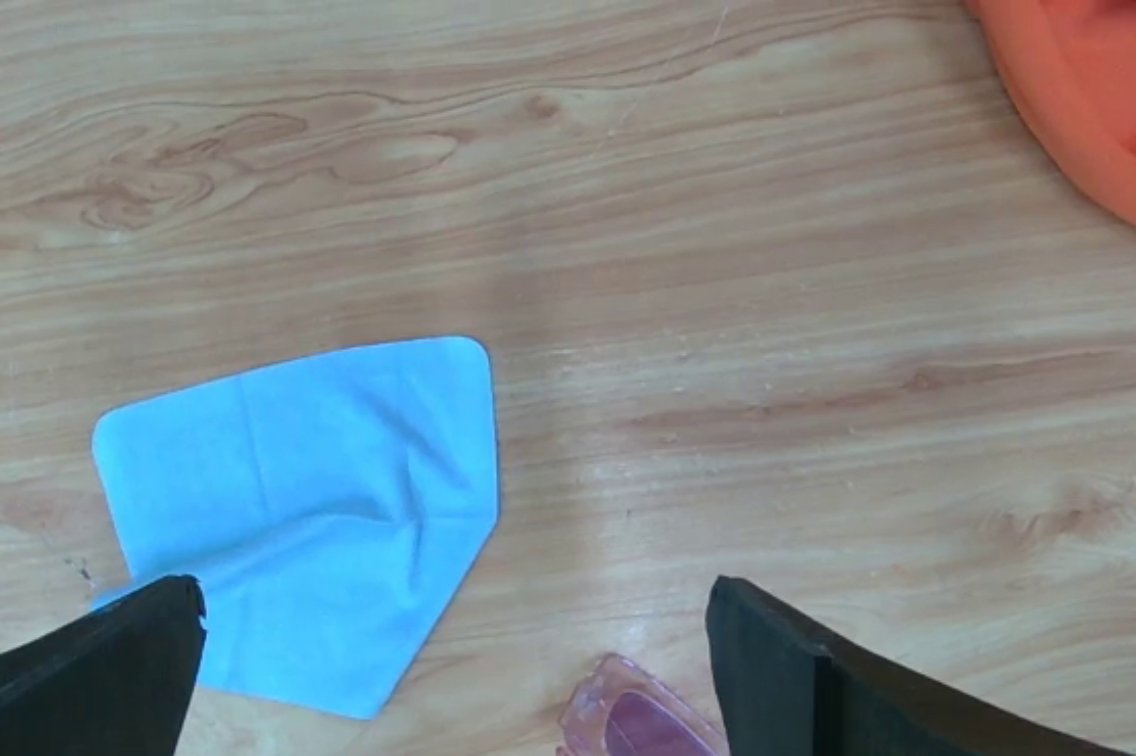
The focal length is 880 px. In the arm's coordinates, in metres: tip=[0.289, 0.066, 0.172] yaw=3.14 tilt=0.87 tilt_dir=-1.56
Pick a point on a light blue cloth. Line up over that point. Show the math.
Light blue cloth: pixel (299, 475)
Spot straight below the gripper: (477, 543)
Error right in the image ≈ -0.062 m
Error up in the image ≈ 0.024 m
Image right, in the arm's axes = (cos(yaw), sin(yaw)) = (cos(3.14), sin(3.14)) = (-1.000, 0.002)
Image up, in the arm's axes = (-sin(yaw), cos(yaw)) = (-0.002, -1.000)
Move = error right · image right + error up · image up = -0.062 · (-1.000, 0.002) + 0.024 · (-0.002, -1.000) = (0.062, -0.024) m
Goal = tip + move = (0.289, 0.066) + (0.062, -0.024) = (0.351, 0.042) m
Length of the move = √(0.062² + (-0.024)²) = 0.066 m
Lined up to begin with (within 0.02 m)? 0.066 ≥ 0.02, so no
